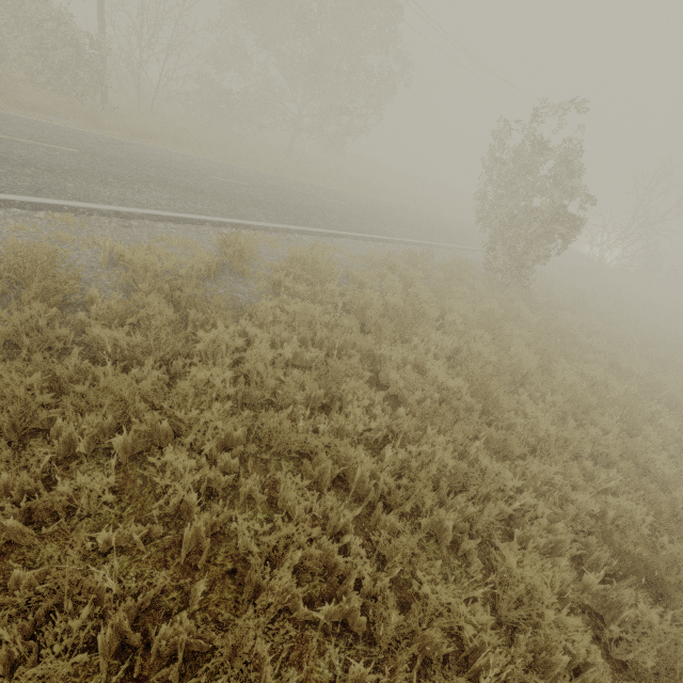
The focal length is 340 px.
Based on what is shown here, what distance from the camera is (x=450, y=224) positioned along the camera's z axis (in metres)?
22.3

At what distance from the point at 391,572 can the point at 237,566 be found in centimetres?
130

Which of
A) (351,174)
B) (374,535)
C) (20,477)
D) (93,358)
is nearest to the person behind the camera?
(20,477)

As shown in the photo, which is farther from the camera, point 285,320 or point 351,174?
point 351,174

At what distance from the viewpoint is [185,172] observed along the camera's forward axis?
1072cm

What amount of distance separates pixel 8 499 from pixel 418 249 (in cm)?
1388

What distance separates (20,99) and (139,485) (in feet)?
52.4

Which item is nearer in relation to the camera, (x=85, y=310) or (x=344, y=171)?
(x=85, y=310)

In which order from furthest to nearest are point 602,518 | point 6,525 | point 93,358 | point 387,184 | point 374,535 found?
point 387,184, point 602,518, point 93,358, point 374,535, point 6,525

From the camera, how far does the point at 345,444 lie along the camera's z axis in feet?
12.3

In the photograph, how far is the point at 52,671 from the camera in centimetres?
172

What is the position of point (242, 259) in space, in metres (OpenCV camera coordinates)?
(-1.94, -1.60, 6.70)

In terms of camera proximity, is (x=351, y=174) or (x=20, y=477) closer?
(x=20, y=477)

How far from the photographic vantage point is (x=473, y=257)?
16781mm

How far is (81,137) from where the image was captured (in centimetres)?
1027

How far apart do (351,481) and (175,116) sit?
2583cm

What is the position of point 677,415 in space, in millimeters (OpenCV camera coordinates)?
(8124, 1795, 8266)

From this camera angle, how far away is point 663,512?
4.36 m

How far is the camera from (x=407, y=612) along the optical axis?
2.94 m

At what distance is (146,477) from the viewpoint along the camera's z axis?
124 inches

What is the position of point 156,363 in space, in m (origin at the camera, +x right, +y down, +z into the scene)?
(-2.29, 0.27, 4.22)

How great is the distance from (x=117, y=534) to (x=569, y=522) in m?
4.60
